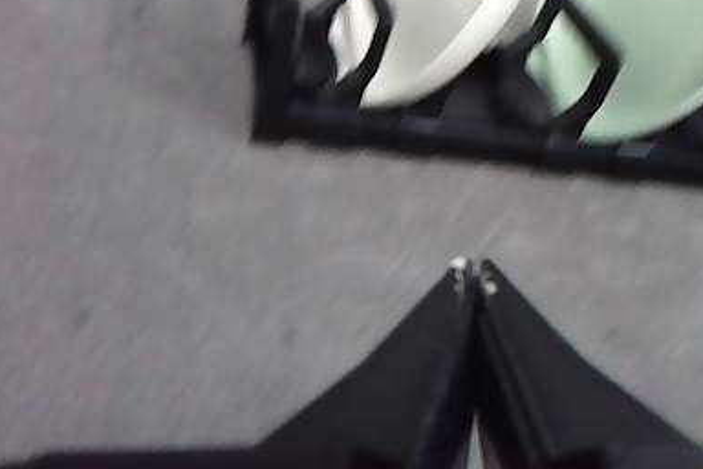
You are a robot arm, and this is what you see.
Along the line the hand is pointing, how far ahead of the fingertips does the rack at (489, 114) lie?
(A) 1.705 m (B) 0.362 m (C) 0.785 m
(B) 0.362 m
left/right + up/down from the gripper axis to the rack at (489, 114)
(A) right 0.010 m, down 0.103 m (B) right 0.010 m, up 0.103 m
(A) right 0.010 m, down 0.103 m
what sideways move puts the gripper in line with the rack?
Right 0.010 m
